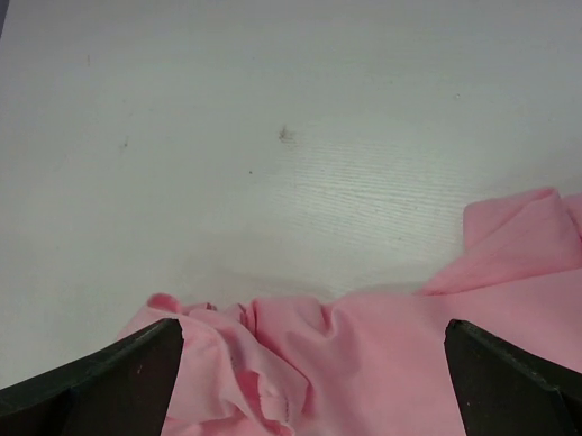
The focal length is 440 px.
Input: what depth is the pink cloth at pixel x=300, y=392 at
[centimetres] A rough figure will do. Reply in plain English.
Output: Its depth is about 29 cm.
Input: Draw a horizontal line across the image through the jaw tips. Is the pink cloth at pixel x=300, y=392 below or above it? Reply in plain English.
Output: The pink cloth at pixel x=300, y=392 appears below the jaw tips in the image.
